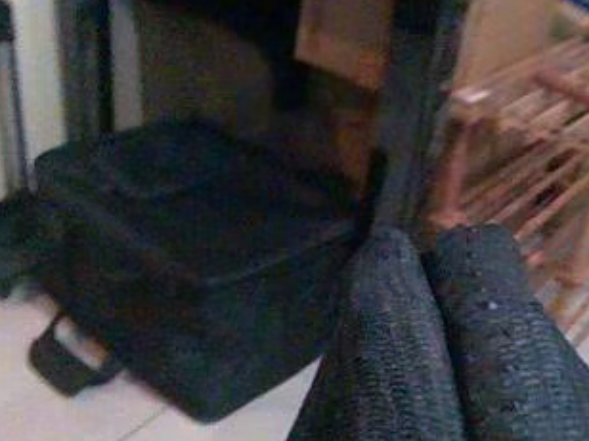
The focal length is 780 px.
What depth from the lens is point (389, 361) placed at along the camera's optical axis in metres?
0.07

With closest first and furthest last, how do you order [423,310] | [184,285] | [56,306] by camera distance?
[423,310] → [184,285] → [56,306]

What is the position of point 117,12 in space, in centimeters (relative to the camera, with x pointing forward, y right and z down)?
(136.7, -30.5, -36.2)

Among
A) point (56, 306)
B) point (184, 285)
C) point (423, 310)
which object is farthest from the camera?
point (56, 306)

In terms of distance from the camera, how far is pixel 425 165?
1.02 metres

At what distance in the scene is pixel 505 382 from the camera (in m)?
0.06

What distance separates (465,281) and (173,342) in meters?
0.94

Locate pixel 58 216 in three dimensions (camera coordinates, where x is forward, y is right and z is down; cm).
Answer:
(110.3, -32.6, -0.6)

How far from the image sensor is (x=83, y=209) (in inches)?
41.87

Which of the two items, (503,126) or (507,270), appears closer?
(507,270)

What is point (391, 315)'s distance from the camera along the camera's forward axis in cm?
7.2

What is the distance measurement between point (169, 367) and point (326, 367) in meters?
0.97

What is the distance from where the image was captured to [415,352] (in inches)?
2.65

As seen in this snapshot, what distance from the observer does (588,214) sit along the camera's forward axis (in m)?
0.91

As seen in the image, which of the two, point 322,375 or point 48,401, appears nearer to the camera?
point 322,375

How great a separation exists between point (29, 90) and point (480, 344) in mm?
1346

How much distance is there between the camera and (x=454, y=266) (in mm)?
82

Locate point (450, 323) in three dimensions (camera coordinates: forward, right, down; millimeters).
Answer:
(75, 15, 10)

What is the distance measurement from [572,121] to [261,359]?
515 millimetres

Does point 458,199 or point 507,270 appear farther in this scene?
point 458,199

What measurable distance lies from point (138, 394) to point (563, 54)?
814 millimetres

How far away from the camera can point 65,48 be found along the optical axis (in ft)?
4.38
